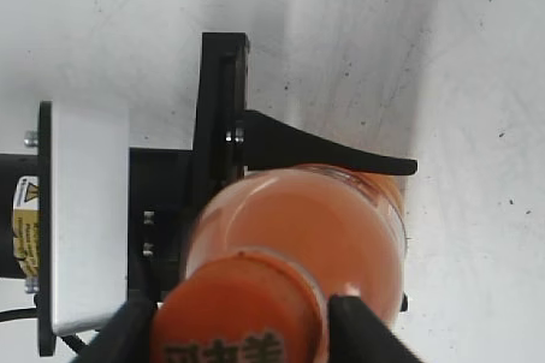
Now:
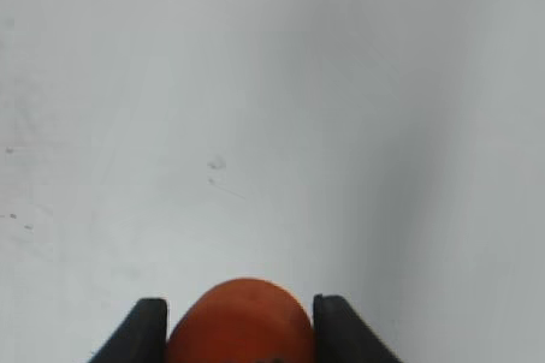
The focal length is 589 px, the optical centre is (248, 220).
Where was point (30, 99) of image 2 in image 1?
[524, 79]
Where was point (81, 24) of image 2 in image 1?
out of view
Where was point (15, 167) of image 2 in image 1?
[509, 153]
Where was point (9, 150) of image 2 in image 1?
[502, 136]
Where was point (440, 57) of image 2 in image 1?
out of view
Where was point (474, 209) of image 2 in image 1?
out of view
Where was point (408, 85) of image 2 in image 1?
out of view
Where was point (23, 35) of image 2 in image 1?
[514, 13]
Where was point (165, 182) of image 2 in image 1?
out of view
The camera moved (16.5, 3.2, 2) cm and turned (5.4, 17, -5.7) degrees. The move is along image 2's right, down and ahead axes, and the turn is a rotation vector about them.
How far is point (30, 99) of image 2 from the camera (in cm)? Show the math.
Match in image 1: (524, 79)
Lens distortion: small
With the camera's turn undone = (524, 79) rotated by (-5.4, -17, 5.7) degrees = (338, 163)
Parallax in x = 338 - 30 = 308 px
Pixels from centre = 338 - 248 = 90 px
Depth = (focal length · move right - pixels from centre · move ahead) / parallax = (589 · 16.5 - 90 · 2) / 308 = (9718.5 - 180) / 308 = 9538.5 / 308 = 31.0 cm
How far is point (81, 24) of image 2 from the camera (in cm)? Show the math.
Match in image 1: out of view, so can't triangulate
Estimated depth ≈ 31.2 cm
